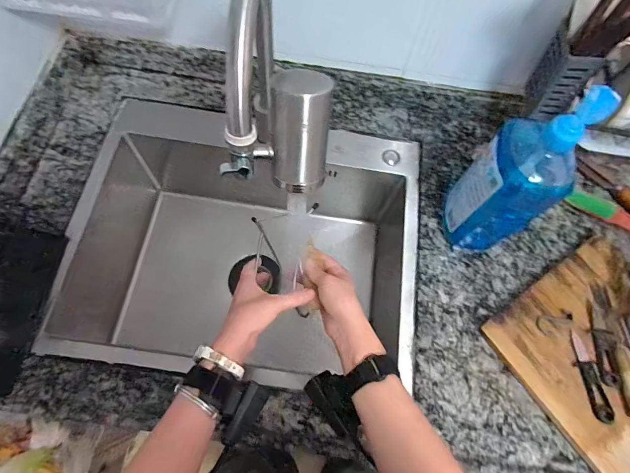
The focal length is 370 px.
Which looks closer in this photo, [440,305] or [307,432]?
[307,432]

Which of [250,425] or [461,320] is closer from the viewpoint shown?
[250,425]

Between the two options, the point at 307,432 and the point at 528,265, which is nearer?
the point at 307,432

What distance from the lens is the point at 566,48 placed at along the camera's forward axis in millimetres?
481

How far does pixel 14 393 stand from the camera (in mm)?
488

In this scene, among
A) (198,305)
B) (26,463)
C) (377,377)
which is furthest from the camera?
(198,305)

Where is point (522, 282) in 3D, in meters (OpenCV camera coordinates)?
(0.325, 0.072, 0.587)

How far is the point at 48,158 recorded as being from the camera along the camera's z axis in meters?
0.633

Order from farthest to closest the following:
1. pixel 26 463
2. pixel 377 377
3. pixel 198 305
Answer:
pixel 198 305, pixel 26 463, pixel 377 377

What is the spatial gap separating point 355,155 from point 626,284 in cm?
45.9

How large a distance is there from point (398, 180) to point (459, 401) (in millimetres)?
366

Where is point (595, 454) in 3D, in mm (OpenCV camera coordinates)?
(363, 282, 486)

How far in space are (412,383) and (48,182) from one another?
0.655 metres

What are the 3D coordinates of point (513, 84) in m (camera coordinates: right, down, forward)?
(0.323, -0.248, 0.610)

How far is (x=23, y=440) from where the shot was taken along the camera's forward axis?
52.7 centimetres

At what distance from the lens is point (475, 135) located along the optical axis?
0.699m

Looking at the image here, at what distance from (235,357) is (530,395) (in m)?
0.413

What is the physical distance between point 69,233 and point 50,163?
14.1cm

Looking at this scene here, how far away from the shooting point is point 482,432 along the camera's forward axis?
51.1 centimetres

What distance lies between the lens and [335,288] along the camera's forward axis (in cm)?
45.0

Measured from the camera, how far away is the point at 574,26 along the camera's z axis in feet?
1.532

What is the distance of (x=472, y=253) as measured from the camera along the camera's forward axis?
607mm

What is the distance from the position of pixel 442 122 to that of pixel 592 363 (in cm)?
45.3
